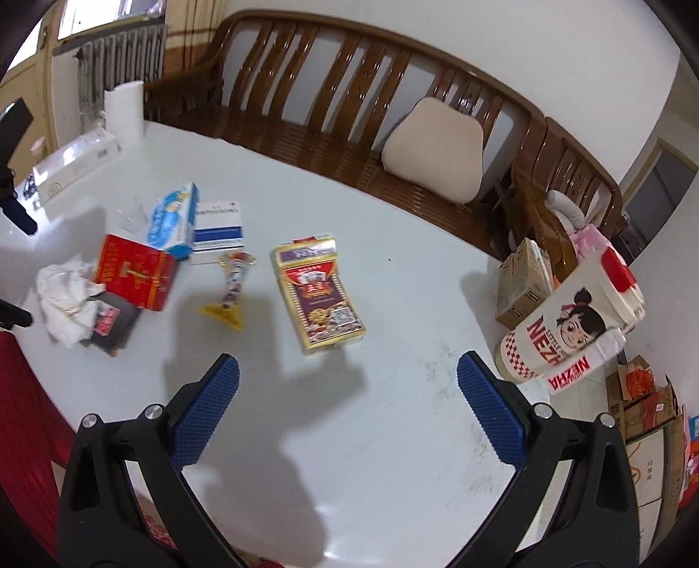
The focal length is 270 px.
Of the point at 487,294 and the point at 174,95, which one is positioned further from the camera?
the point at 174,95

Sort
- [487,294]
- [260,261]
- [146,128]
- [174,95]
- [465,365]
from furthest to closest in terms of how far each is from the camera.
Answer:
[174,95] > [146,128] > [487,294] > [260,261] > [465,365]

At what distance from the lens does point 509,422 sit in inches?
2.49

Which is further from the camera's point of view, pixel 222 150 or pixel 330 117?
pixel 330 117

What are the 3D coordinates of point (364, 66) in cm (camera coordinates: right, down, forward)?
(6.1, -93.5, 89.9)

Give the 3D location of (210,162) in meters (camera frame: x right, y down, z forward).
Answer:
(-0.229, -0.194, 0.369)

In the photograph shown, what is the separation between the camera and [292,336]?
23.9cm

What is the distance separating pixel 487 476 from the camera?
0.626 ft

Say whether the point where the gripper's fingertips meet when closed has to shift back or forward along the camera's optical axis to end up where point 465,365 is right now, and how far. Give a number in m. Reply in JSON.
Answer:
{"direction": "back", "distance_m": 0.030}

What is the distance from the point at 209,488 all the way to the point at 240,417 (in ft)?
0.23

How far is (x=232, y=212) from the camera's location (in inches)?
11.27

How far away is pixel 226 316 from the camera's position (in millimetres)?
193

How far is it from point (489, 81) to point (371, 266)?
114.1 centimetres

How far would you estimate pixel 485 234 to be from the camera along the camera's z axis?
3.090 feet

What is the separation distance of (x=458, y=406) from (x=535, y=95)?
1.36 meters

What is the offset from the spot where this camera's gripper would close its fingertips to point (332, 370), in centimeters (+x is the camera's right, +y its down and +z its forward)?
(-1.7, 4.4, 10.0)

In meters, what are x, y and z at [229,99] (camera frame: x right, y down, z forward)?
(-0.628, -0.941, 1.064)

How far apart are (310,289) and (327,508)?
19.8 cm

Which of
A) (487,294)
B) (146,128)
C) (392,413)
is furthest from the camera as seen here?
(146,128)

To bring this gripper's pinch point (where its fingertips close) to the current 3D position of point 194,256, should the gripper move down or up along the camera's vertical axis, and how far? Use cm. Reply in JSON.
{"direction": "up", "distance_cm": 6.1}

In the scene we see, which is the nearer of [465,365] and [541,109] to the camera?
[465,365]

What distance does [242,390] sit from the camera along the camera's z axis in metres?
0.20

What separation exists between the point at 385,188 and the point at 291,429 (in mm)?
853

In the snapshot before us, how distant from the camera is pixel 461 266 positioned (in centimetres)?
37.9

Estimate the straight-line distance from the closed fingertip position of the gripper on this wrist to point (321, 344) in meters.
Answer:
0.10

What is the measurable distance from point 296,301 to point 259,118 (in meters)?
1.18

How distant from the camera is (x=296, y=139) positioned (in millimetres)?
975
